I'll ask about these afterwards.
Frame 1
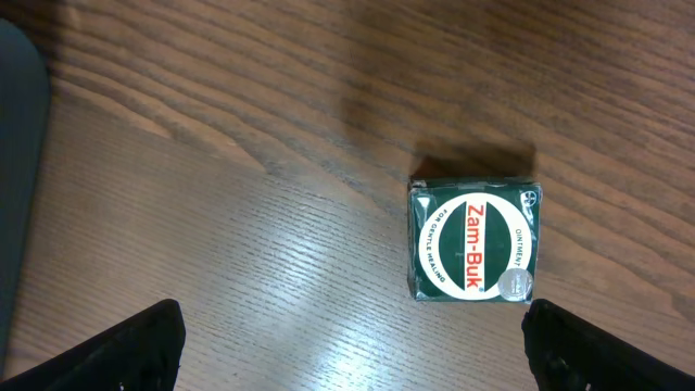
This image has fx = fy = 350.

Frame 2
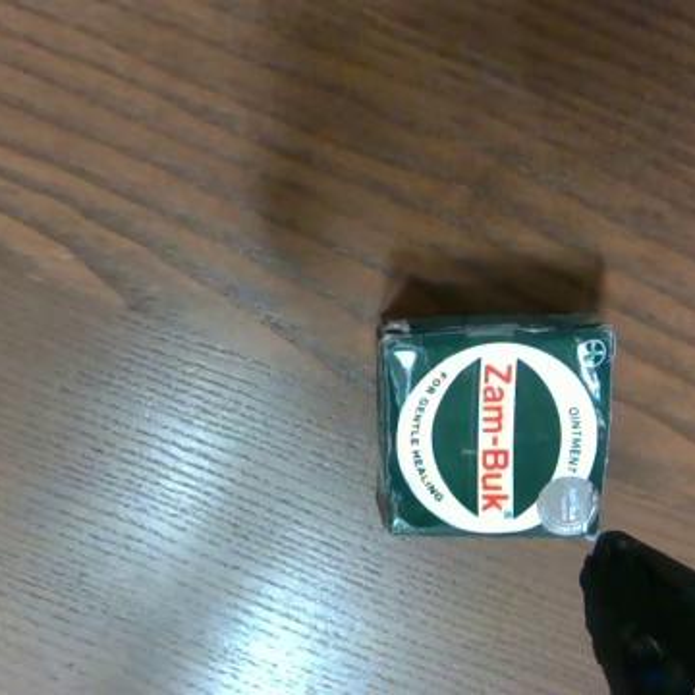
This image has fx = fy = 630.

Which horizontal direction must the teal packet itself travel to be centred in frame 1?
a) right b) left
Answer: b
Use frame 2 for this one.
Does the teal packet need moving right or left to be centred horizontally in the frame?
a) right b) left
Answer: b
